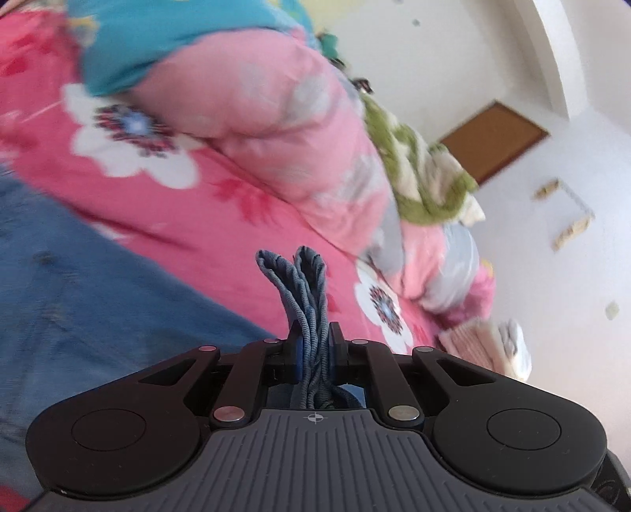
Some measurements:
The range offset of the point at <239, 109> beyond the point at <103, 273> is 200 mm.
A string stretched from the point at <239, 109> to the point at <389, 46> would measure 2409 mm.
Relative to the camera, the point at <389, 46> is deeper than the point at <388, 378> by 1923 mm.
